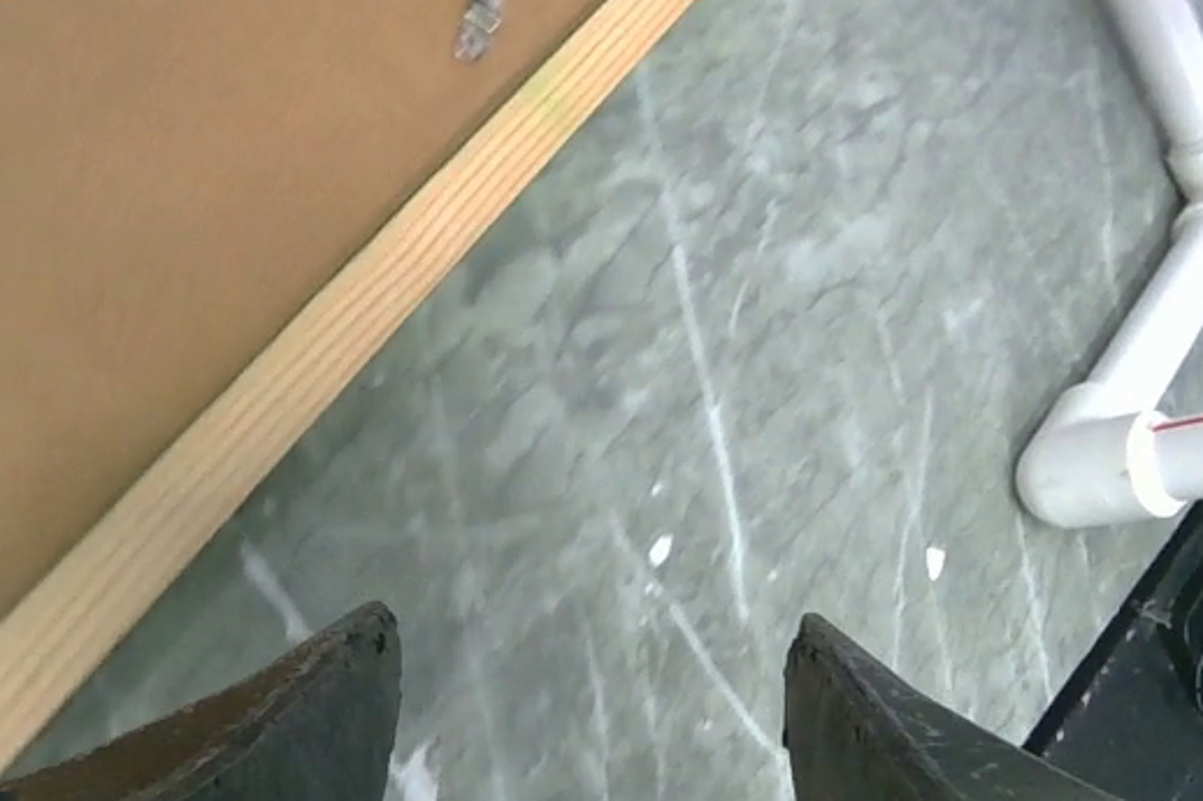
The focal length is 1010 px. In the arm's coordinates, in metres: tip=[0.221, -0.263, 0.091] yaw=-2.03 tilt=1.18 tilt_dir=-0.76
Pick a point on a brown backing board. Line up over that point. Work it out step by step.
Brown backing board: at (31, 161)
Spot straight below the gripper: (392, 648)
Offset right in the picture ≈ -0.076 m
Offset up in the picture ≈ 0.079 m
Picture right, in the arm's axes = (cos(yaw), sin(yaw)) = (cos(-2.03), sin(-2.03)) = (-0.443, -0.896)
Picture up, in the arm's axes = (-sin(yaw), cos(yaw)) = (0.896, -0.443)
Move = offset right × picture right + offset up × picture up = -0.076 × (-0.443, -0.896) + 0.079 × (0.896, -0.443) = (0.104, 0.033) m
Goal = tip + move = (0.221, -0.263) + (0.104, 0.033) = (0.325, -0.230) m
Length of the move = √(0.104² + 0.033²) = 0.109 m
Lined up to begin with (within 0.02 m)? 0.109 ≥ 0.02, so no
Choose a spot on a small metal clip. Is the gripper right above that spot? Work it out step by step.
Small metal clip: at (467, 49)
Spot straight below the gripper: (392, 648)
Offset right in the picture ≈ 0.002 m
Offset up in the picture ≈ 0.131 m
Picture right, in the arm's axes = (cos(yaw), sin(yaw)) = (cos(-2.03), sin(-2.03)) = (-0.443, -0.896)
Picture up, in the arm's axes = (-sin(yaw), cos(yaw)) = (0.896, -0.443)
Move = offset right × picture right + offset up × picture up = 0.002 × (-0.443, -0.896) + 0.131 × (0.896, -0.443) = (0.116, -0.060) m
Goal = tip + move = (0.221, -0.263) + (0.116, -0.060) = (0.337, -0.323) m
Length of the move = √(0.116² + (-0.060)²) = 0.131 m
Lined up (within 0.02 m)? 0.131 ≥ 0.02, so no
